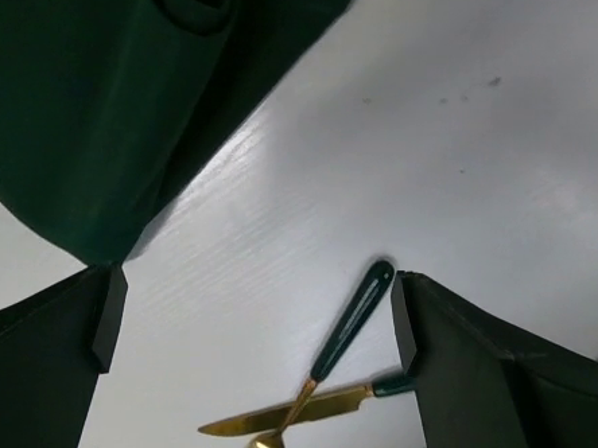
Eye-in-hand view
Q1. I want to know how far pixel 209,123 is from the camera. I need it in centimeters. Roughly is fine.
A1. 27 cm

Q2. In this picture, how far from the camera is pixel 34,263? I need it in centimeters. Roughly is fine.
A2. 31 cm

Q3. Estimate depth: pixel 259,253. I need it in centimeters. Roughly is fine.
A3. 30 cm

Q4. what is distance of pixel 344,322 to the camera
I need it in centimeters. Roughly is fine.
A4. 31 cm

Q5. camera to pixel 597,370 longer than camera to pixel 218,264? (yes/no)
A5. No

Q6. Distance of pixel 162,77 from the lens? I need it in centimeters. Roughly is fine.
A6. 20 cm

